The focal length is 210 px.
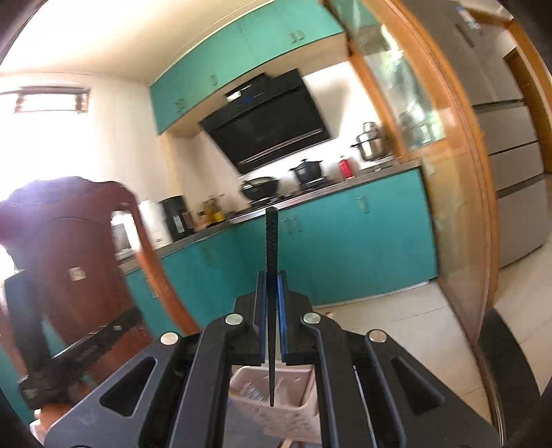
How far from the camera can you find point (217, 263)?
4.034 ft

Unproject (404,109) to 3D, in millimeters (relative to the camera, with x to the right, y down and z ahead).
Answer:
(746, -647, 899)

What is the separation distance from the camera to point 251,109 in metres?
1.419

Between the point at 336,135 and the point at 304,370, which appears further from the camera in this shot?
the point at 336,135

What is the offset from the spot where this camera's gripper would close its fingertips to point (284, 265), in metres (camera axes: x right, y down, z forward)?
(0.078, 0.238, 1.257)

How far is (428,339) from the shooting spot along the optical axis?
0.690 meters

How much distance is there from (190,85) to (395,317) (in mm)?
2251

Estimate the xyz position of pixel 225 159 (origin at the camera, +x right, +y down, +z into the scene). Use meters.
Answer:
(-0.456, -0.622, 1.929)

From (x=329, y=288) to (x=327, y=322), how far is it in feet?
4.411

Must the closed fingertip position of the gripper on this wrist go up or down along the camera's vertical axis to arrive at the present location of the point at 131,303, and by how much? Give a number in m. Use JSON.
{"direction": "down", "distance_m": 0.115}

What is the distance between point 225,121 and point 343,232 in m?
1.189

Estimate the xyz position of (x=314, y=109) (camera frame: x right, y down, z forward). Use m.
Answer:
(0.310, -0.848, 1.385)

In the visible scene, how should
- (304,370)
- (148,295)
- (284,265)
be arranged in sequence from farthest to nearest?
1. (284,265)
2. (148,295)
3. (304,370)

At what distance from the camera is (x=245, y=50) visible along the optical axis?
1203 millimetres

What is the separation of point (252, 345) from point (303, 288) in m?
1.381

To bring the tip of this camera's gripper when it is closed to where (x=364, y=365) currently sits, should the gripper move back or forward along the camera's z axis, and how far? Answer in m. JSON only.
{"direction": "back", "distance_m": 0.067}

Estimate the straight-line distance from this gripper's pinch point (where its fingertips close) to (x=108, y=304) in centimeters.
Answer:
34.5

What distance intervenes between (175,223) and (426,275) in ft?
5.473

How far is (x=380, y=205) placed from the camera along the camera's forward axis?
1097mm

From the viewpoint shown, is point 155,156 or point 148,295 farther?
point 155,156

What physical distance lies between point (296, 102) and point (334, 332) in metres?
1.588

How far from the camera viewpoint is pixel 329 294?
132.6 cm

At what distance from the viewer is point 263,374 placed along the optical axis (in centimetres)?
28.5

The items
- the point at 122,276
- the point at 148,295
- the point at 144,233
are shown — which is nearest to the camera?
the point at 122,276

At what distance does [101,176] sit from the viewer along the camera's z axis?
1.091 meters

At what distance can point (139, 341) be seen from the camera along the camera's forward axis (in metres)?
0.292

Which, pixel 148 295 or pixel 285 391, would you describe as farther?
pixel 148 295
